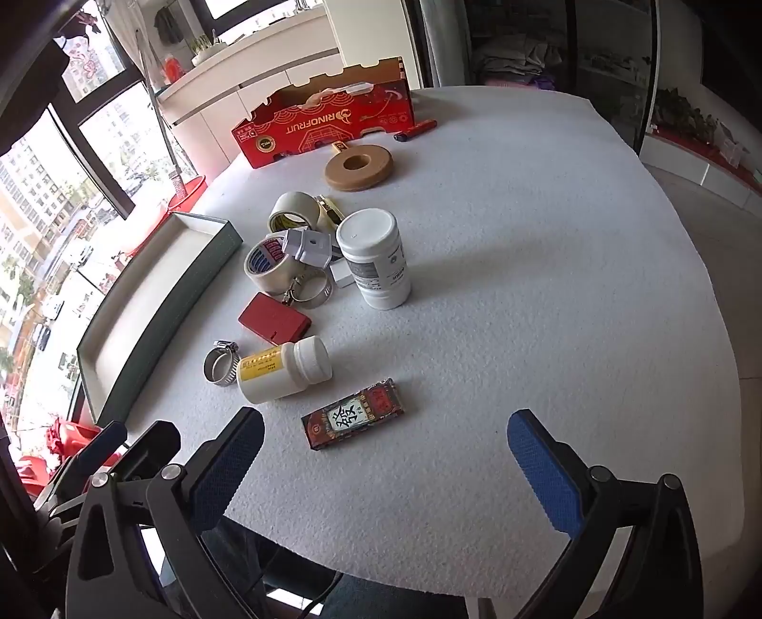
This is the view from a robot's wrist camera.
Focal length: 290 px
Question: If the brown tape roll near [358, 168] and the white jar near [369, 239] swapped places, would the brown tape roll near [358, 168] end up farther from the camera than it is now?
Answer: no

Question: If the camera may only move in a straight line, which of the brown tape roll near [358, 168] or the white jar near [369, 239] is the longer trip to bump?
Answer: the brown tape roll

Question: Compared with the spot now at the image centre, does the shallow grey tray near [162, 282] slip out of the picture later or earlier when the camera turns left?
Answer: later

